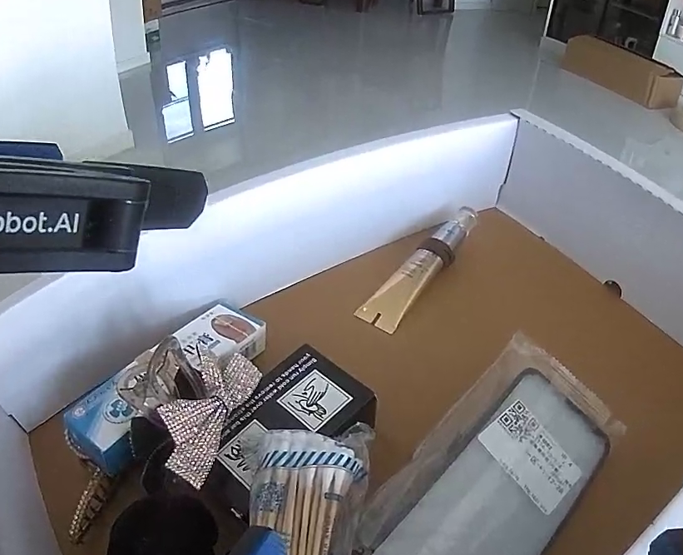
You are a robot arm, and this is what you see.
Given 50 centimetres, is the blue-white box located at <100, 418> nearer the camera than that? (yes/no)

Yes

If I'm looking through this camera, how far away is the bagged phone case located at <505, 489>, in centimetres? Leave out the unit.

23.0

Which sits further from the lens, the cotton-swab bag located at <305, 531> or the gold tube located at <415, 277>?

gold tube

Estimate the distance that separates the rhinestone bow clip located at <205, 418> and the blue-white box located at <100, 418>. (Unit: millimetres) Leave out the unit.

71

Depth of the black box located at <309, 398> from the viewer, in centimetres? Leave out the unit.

27.1

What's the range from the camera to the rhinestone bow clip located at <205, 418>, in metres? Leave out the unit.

0.231

